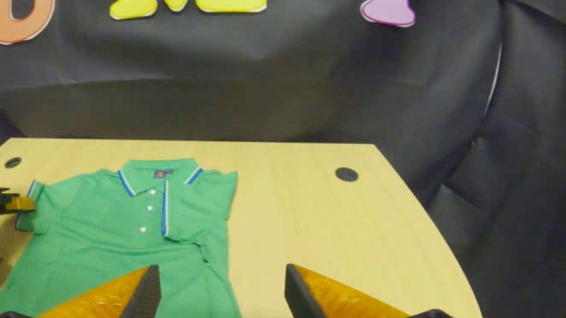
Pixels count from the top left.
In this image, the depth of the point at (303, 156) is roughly 66cm.
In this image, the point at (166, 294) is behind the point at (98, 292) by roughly 21cm.
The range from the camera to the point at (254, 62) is 56cm.
